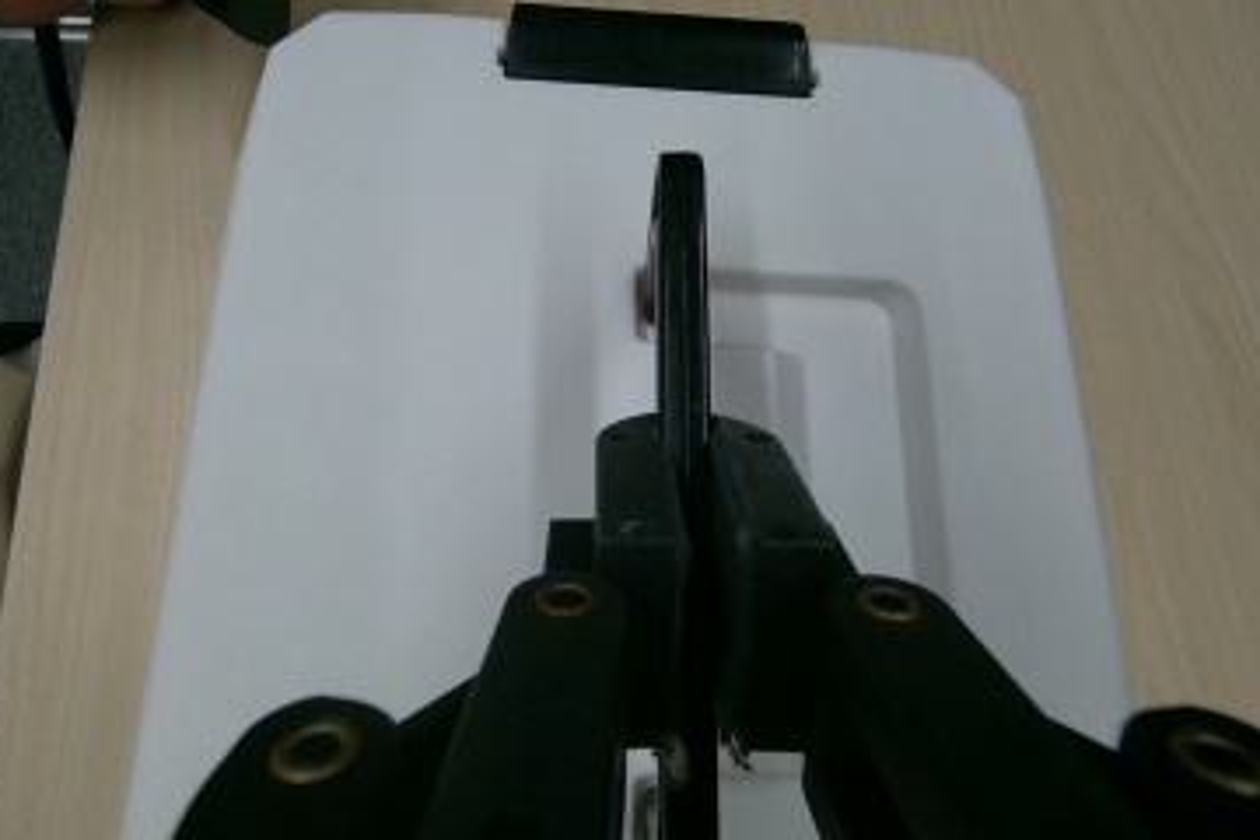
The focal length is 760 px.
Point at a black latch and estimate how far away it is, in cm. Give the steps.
Pixel: (656, 47)
Opposite edges: (506, 40), (810, 61)
Size in the image = √((810 - 506)² + (61 - 40)²) = 305 px
Real size ≈ 6.6 cm
Depth = focal length · real size / size in the image = 760 · 6.6 / 305 = 16.4 cm
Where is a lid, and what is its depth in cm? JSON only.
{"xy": [390, 351], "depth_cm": 13.4}
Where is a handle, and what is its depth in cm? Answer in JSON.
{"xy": [680, 288], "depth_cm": 10.9}
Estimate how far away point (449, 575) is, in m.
0.119
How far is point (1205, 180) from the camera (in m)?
0.353
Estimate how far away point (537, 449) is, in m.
0.130
